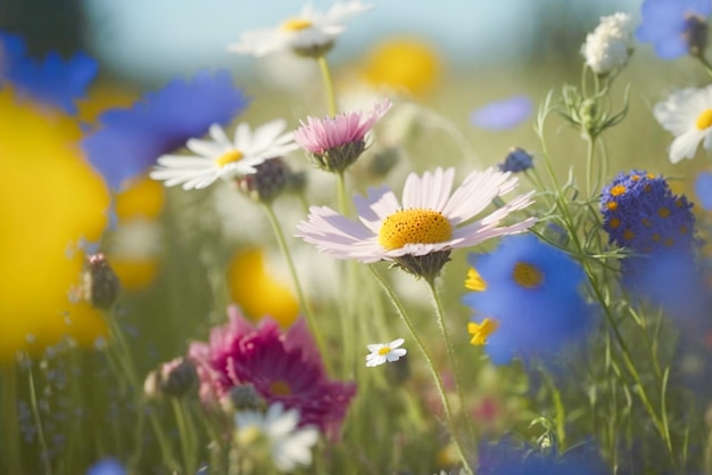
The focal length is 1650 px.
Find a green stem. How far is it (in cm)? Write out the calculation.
Pixel: (298, 285)
Endpoints: (266, 203), (330, 371)
Apparent span = √((330 − 266)² + (371 − 203)²) = 180 px
Actual span ≈ 4.7 cm
Distance = focal length × actual span / apparent span = 1650 × 4.7 / 180 = 43.1 cm
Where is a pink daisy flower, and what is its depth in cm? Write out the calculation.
Pixel: (416, 221)
Endpoints: (296, 235), (530, 201)
Apparent span = √((530 − 296)² + (235 − 201)²) = 236 px
Actual span ≈ 5.2 cm
Distance = focal length × actual span / apparent span = 1650 × 5.2 / 236 = 36.4 cm
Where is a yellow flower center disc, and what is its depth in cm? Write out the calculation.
Pixel: (414, 228)
Endpoints: (379, 232), (449, 223)
Apparent span = √((449 − 379)² + (232 − 223)²) = 71 px
Actual span ≈ 1.5 cm
Distance = focal length × actual span / apparent span = 1650 × 1.5 / 71 = 34.9 cm
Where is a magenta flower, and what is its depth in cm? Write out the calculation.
Pixel: (271, 369)
Endpoints: (195, 342), (349, 401)
Apparent span = √((349 − 195)² + (401 − 342)²) = 165 px
Actual span ≈ 4.0 cm
Distance = focal length × actual span / apparent span = 1650 × 4.0 / 165 = 40.0 cm
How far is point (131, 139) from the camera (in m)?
0.492
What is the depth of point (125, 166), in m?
0.483
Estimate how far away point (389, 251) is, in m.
0.349
